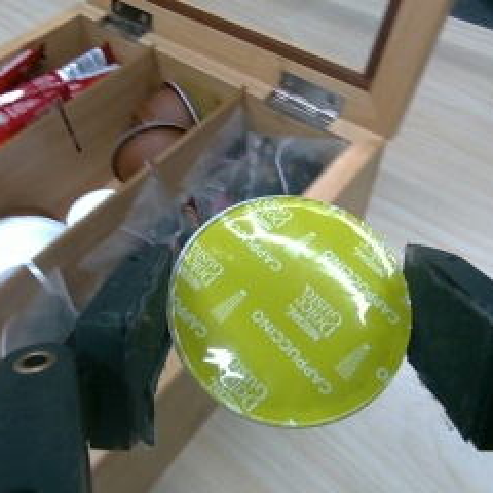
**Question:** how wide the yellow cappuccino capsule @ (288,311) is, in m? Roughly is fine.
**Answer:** 0.05 m.

